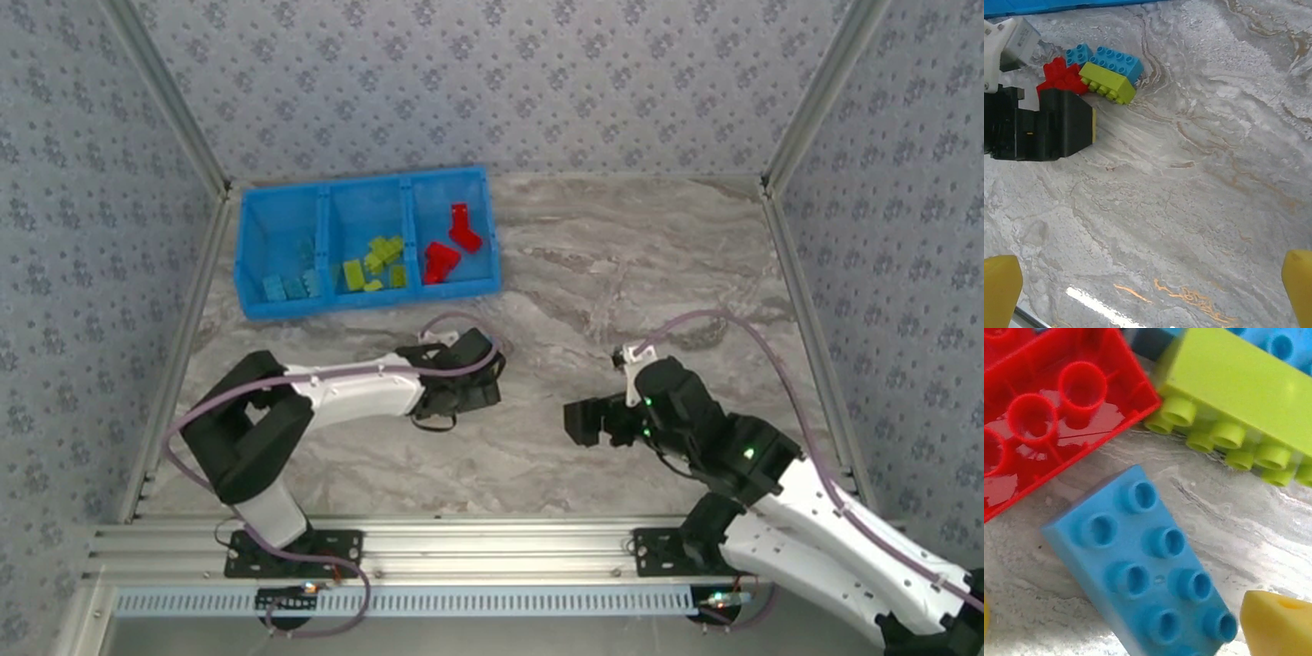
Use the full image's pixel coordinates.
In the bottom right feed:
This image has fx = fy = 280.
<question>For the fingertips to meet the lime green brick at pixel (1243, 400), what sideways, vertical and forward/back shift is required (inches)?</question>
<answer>right: 1.3 / up: 2.5 / forward: 0.3</answer>
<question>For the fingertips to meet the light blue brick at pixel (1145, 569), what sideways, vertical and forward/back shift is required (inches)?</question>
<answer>right: 0.3 / up: 0.9 / back: 0.4</answer>
